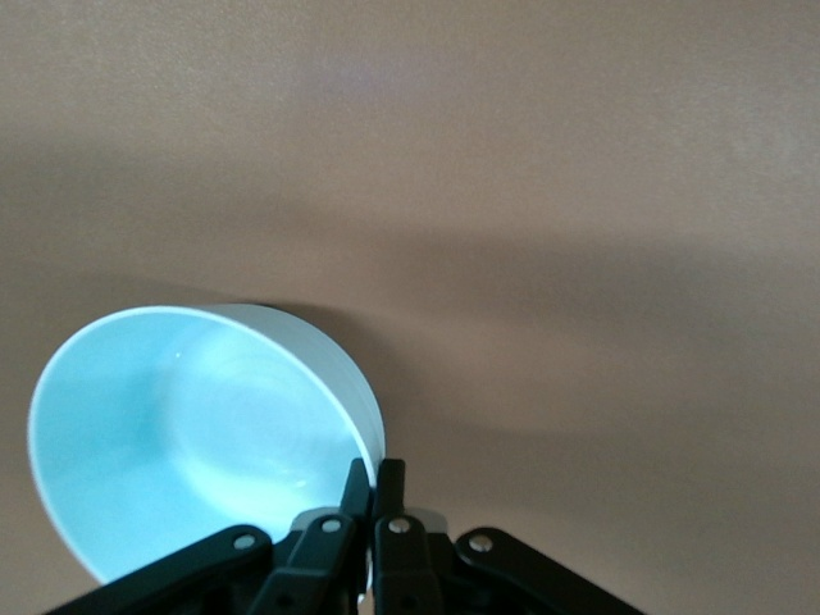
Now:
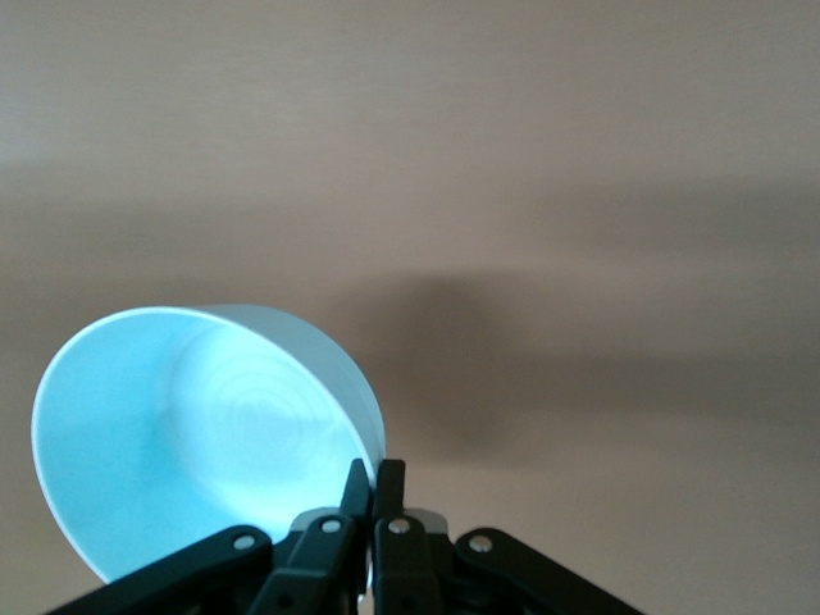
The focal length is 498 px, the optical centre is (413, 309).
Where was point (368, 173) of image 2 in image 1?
out of view
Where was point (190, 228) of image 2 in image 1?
out of view
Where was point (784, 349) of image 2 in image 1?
[552, 349]
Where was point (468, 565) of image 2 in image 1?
on the gripper
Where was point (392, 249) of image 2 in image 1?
[17, 109]
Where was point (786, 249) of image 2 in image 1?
[567, 212]
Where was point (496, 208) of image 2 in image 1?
[185, 74]
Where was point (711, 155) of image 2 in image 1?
[490, 57]
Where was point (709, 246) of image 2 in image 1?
[475, 191]
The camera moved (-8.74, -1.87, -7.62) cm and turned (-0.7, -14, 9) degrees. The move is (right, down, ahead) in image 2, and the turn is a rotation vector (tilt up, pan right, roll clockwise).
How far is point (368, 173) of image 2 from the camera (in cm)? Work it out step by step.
In image 1: out of view, so can't triangulate
Depth by eye ~ 26.0 cm
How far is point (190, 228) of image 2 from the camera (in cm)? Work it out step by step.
In image 1: out of view, so can't triangulate
Depth by eye ~ 29.3 cm
